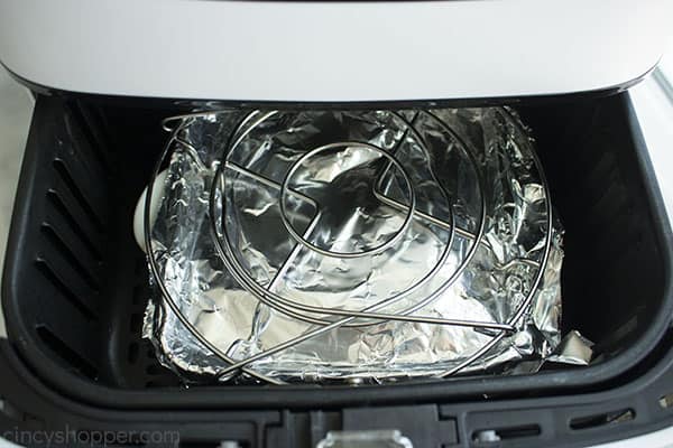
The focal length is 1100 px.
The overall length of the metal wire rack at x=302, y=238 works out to 17.0 cm.
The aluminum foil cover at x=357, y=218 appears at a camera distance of 48.6 cm.
